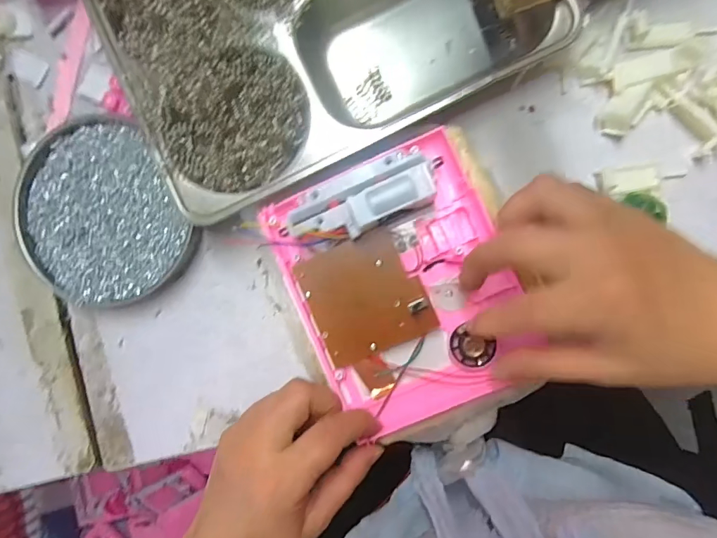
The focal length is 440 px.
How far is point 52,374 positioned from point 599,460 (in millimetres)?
426

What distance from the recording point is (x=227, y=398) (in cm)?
33.5

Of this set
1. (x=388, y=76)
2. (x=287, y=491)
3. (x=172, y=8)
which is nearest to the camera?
(x=287, y=491)

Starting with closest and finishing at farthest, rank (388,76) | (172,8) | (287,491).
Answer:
(287,491) → (172,8) → (388,76)

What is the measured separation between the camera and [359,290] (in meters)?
0.286

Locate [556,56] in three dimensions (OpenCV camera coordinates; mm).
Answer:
(138, -147, 305)

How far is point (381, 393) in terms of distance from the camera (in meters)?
0.291

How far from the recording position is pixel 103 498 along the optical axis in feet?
3.259

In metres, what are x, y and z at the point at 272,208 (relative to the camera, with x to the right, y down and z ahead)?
(-0.057, -0.040, 0.291)

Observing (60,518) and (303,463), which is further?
(60,518)

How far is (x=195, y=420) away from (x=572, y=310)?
0.276 metres

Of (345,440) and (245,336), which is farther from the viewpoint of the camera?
(245,336)

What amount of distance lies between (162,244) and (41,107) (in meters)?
0.159

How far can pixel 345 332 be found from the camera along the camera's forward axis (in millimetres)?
286

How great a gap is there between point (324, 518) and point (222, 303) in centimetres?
16.4

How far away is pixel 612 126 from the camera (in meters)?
0.300

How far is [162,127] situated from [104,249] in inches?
4.07

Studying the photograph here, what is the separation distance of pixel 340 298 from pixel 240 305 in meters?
0.090

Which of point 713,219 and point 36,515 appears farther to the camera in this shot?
point 36,515

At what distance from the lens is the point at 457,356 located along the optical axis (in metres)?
0.278

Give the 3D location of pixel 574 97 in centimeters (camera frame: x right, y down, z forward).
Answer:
(15.1, -12.0, 30.8)

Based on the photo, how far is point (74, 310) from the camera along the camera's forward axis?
0.345m

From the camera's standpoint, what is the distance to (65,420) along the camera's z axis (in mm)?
338
